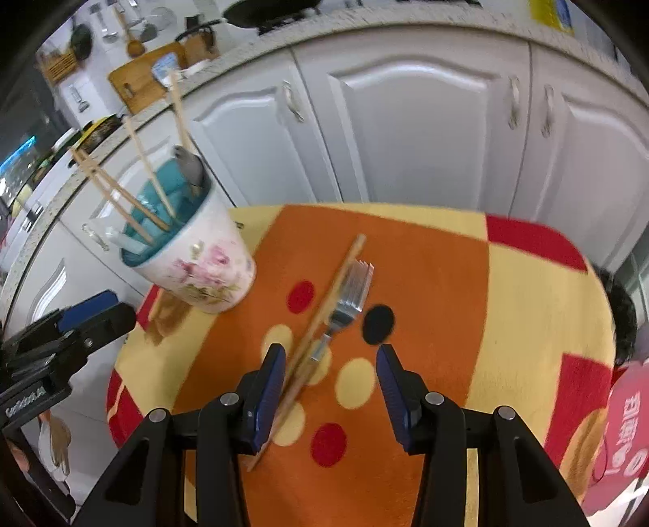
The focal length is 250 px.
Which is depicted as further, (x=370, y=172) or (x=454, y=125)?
(x=370, y=172)

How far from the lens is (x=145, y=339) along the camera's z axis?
279 mm

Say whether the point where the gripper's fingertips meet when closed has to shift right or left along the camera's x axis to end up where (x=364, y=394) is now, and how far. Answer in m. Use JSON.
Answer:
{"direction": "right", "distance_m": 0.027}

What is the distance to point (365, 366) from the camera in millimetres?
191

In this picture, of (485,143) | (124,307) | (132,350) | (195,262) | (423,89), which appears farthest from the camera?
(485,143)

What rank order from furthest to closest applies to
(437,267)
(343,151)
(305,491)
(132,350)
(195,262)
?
(343,151), (132,350), (437,267), (195,262), (305,491)

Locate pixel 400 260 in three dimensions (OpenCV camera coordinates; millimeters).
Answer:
(71, -27, 235)

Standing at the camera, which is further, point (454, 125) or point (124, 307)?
point (454, 125)

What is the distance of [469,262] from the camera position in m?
0.210

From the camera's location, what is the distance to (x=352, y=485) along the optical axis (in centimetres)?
14.1

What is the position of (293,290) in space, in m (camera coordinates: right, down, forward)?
(-0.034, 0.003, 0.250)

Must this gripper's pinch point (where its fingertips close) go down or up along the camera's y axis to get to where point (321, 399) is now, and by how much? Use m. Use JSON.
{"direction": "down", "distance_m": 0.052}

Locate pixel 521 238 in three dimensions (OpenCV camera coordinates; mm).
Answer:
(207, -53, 204)

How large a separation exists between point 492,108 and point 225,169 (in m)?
0.772

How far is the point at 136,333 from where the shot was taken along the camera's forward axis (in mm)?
292

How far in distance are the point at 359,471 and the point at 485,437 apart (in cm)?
12.3

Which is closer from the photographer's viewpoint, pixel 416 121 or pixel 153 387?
pixel 153 387

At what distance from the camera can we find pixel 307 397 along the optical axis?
0.189 m

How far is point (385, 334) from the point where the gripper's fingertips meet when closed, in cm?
8.5

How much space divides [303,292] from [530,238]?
0.833 ft

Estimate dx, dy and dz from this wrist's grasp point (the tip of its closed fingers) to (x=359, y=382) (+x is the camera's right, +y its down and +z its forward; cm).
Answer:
(2.4, 3.8, 5.6)

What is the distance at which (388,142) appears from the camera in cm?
45.9

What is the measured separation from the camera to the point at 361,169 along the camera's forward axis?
553 mm

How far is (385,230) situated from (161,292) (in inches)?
12.95

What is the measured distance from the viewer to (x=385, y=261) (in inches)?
9.39

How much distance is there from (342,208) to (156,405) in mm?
331

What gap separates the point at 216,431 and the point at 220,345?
0.196 m
